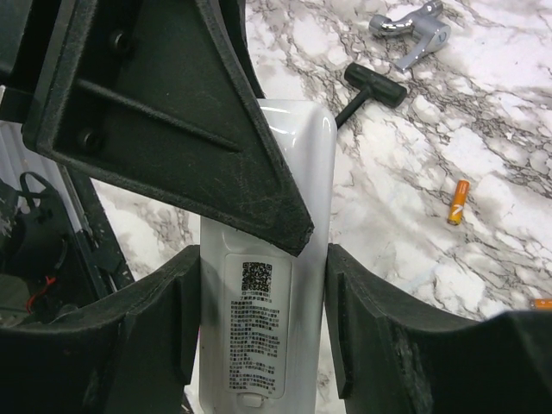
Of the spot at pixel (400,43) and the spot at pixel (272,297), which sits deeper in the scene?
spot at pixel (400,43)
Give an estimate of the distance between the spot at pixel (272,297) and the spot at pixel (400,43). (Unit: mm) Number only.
398
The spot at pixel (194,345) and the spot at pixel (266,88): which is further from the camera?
spot at pixel (266,88)
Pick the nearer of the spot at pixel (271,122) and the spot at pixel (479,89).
spot at pixel (271,122)
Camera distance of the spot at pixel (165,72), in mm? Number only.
101
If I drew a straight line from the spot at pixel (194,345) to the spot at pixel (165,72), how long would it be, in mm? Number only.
94
